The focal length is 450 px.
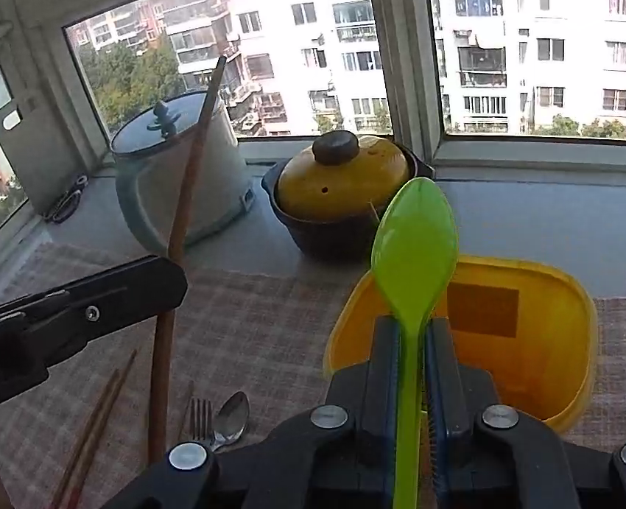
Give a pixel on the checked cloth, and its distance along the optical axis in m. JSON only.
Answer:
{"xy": [252, 323], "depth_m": 0.472}

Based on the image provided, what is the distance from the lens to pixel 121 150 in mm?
532

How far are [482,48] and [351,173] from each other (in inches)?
9.50

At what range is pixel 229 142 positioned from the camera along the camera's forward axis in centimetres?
58.8

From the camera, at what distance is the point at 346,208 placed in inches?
17.44

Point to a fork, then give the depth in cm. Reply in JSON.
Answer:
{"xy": [199, 423], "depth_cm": 39.6}

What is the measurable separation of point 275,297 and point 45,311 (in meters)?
0.384

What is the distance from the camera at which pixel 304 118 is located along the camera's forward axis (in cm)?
67.5

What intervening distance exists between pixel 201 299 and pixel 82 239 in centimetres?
33.4

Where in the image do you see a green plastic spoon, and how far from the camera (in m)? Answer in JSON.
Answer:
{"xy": [414, 242], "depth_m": 0.124}

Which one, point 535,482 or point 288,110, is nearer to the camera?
point 535,482

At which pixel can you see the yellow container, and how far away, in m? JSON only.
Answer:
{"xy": [568, 323], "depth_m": 0.241}

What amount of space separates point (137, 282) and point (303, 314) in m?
0.325

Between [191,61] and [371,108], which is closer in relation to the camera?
[371,108]

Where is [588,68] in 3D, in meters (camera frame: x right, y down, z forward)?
(0.332, -0.228, 0.449)

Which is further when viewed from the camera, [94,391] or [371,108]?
[371,108]

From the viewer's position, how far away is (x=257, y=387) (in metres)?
0.411

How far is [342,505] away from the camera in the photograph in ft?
0.231

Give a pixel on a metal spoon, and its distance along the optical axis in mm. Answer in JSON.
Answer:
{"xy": [234, 416], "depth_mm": 393}

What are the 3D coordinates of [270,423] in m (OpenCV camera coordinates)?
(-0.042, 0.148, 0.380)

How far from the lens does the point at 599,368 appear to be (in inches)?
12.52

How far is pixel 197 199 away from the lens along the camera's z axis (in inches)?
22.36
